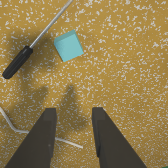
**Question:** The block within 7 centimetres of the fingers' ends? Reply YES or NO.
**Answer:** NO

